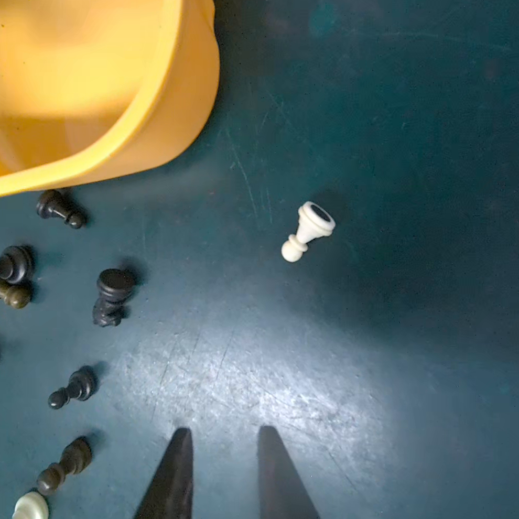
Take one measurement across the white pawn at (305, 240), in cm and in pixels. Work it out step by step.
True span: about 2.3 cm
Edges: (297, 260), (321, 207)
Span in pixels = sqrt((321 - 297)^2 + (260 - 207)^2) = 58 px
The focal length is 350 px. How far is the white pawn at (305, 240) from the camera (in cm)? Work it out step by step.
Depth = focal length * true span / span in pixels = 350 * 2.3 / 58 = 13.9 cm
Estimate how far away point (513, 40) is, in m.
0.128
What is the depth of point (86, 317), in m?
0.200
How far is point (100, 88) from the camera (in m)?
0.182
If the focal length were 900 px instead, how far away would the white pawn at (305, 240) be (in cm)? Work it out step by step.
Depth = focal length * true span / span in pixels = 900 * 2.3 / 58 = 35.7 cm
